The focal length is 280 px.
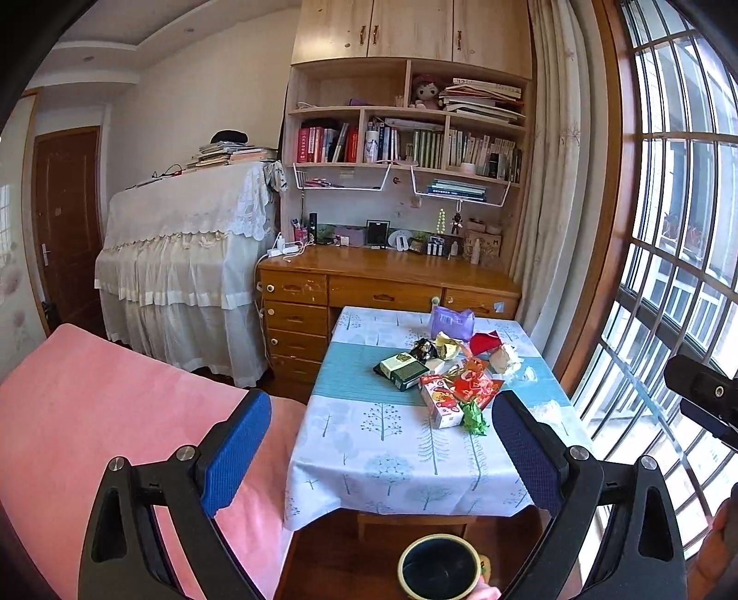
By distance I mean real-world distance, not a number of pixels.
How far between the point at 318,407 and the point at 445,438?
33.8 centimetres

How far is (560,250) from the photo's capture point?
0.966 m

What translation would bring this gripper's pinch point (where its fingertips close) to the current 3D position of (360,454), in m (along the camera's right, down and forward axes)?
(-0.032, 0.299, 0.466)

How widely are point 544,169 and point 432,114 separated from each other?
722mm

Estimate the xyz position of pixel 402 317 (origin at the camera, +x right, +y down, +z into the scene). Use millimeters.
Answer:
(122, 34, 1204)

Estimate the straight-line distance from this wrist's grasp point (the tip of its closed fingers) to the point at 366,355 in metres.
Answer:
0.828

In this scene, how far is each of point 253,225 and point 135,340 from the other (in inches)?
54.40

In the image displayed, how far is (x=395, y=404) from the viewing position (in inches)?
29.47

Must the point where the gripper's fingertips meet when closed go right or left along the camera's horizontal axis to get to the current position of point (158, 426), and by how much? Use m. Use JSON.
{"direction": "left", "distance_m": 0.704}

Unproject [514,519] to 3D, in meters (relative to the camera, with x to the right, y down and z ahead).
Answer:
(0.624, 0.931, 0.889)

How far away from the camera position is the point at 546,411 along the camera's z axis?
27.94 inches

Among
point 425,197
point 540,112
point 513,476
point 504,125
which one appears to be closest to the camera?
point 513,476

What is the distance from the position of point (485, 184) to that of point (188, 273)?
1.831 meters

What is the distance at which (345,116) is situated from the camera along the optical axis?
153.3cm

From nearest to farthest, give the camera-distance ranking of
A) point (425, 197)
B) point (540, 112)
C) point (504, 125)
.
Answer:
point (540, 112) → point (504, 125) → point (425, 197)

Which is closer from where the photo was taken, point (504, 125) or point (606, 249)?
point (606, 249)

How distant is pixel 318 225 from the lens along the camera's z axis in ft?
6.255

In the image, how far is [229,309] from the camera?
4.797 feet

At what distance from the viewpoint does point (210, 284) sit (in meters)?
1.421

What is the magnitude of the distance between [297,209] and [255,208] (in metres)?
0.341

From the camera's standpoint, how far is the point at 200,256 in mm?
1403

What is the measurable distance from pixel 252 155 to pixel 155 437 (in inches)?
66.13

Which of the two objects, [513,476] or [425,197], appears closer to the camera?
[513,476]

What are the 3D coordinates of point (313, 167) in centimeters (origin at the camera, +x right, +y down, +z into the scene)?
(-40.0, -94.1, 169.5)

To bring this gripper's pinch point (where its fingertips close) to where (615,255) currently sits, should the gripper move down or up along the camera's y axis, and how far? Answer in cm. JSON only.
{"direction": "up", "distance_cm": 24.1}

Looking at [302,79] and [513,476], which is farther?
[302,79]

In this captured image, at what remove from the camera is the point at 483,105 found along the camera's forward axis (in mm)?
1256
